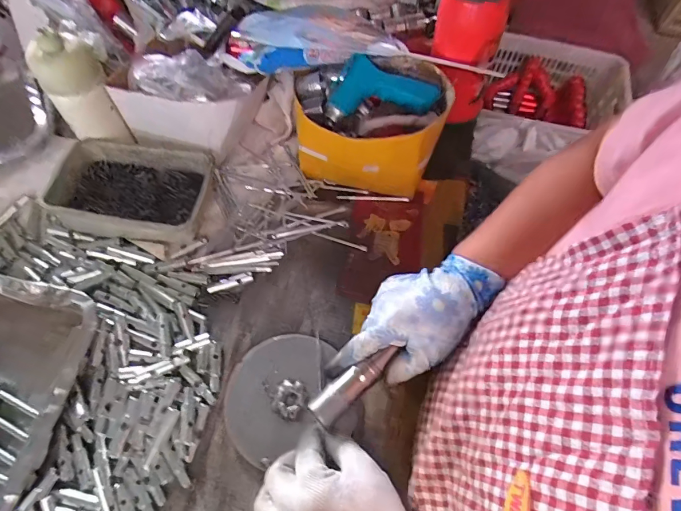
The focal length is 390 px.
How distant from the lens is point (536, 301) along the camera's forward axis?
253 mm

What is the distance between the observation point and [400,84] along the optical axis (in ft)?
1.509

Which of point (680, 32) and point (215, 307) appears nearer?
point (215, 307)

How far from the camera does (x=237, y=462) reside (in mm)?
342

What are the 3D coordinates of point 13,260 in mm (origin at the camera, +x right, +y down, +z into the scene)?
(-378, 7, 449)

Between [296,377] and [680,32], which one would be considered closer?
[296,377]

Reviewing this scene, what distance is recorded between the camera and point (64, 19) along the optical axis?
1.523ft

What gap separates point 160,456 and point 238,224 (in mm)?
261

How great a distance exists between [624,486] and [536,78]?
4.702 feet

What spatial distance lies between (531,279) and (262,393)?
0.258 meters

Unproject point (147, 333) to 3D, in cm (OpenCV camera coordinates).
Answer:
(-20.2, 8.2, 40.3)

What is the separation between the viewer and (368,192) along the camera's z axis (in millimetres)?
503

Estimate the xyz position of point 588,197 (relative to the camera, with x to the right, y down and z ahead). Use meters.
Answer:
(0.228, -0.052, 0.365)

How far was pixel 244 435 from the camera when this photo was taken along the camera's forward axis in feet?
1.157

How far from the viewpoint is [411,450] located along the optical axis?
360 millimetres

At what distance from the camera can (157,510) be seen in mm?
325

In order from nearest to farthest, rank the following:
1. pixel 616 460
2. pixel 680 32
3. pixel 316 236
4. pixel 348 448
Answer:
pixel 616 460 < pixel 348 448 < pixel 316 236 < pixel 680 32

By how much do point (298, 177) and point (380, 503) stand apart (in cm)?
37.8

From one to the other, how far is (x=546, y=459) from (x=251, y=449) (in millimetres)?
249

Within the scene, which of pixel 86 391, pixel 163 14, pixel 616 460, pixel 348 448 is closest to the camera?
pixel 616 460

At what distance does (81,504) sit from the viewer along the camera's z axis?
32.4 cm

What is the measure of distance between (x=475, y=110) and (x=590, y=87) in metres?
1.012
